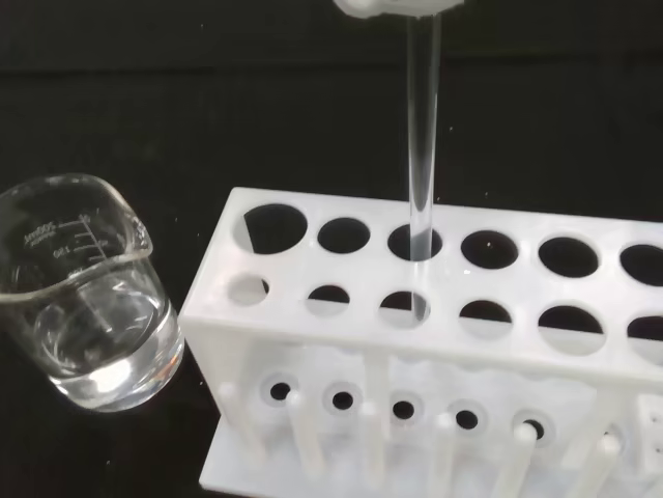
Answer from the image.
(1) Where along the depth axis is the rack @ (413, 341), counting from the camera? Reply in plain English.
Solution: I'd say 8.7 inches.
(2) Could you work out the distance between the rack @ (413, 341) and the surface at (482, 183)? Reply in plain English.
Solution: Around 7.8 inches, point to point.
(3) Which is the closer of the two, the surface at (482, 183) or the surface at (477, 74)? Reply in plain English.
Solution: The surface at (482, 183), I think.
(4) Which has the lower depth value, the surface at (647, 181) or the surface at (32, 231)? Reply in plain English.
Solution: The nearer one is the surface at (32, 231).
(5) the depth at the surface at (541, 416)? Reply in plain English.
Solution: 11.4 inches from the camera.
